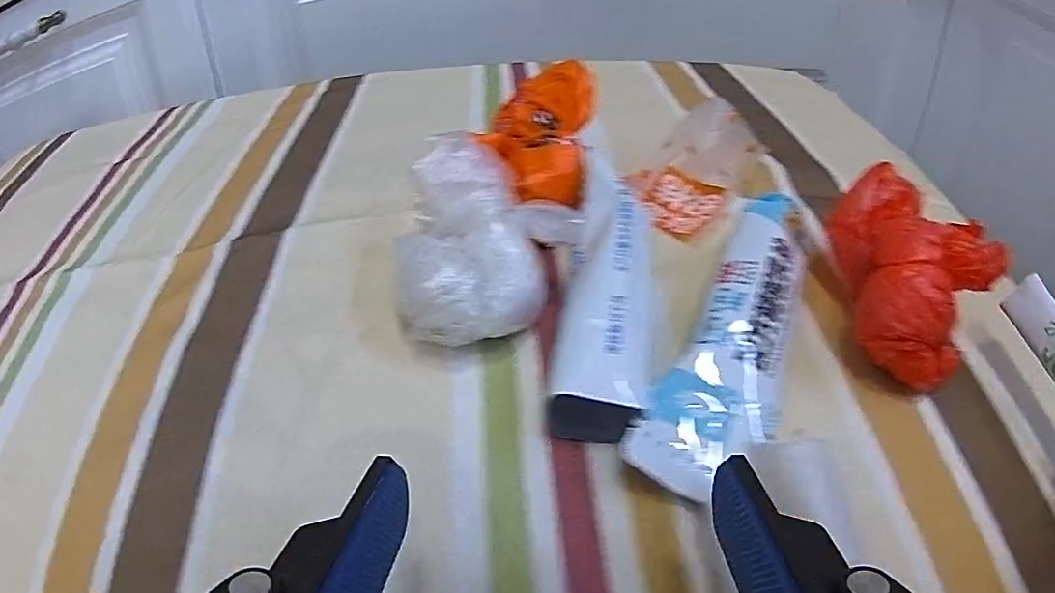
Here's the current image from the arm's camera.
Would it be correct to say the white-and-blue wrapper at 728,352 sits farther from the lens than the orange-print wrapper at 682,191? No.
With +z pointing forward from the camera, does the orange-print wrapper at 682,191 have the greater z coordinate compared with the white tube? Yes.
